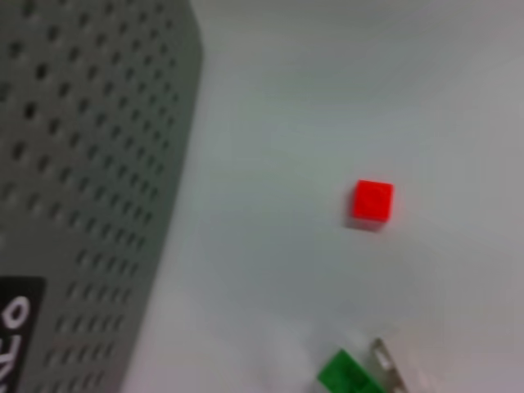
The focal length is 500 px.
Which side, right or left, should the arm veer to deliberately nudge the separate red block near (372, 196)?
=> Right.
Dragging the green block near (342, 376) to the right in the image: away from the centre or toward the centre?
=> Away from the centre.
